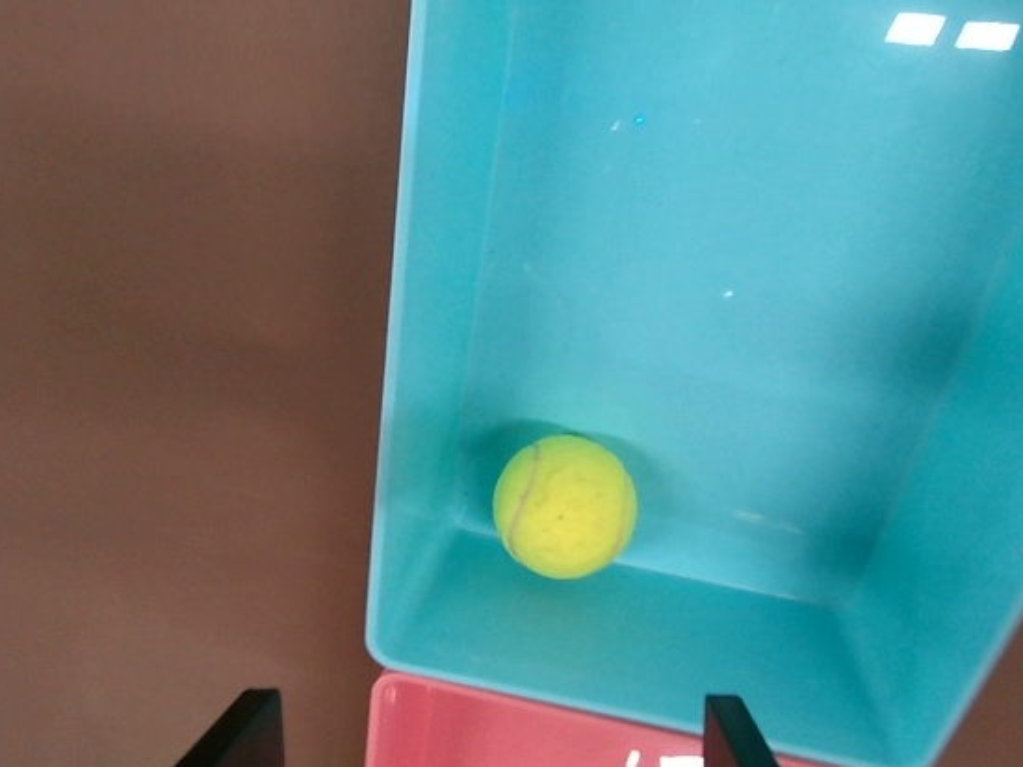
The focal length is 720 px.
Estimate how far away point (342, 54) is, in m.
0.292
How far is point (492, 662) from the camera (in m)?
0.310
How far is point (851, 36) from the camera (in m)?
0.267
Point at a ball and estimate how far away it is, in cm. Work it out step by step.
Pixel: (567, 507)
Opposite edges: (500, 539), (628, 475)
Span in pixels = sqrt((628 - 500)^2 + (539 - 475)^2) = 143 px
True span ≈ 6.4 cm
Depth = focal length * true span / span in pixels = 720 * 6.4 / 143 = 32.2 cm
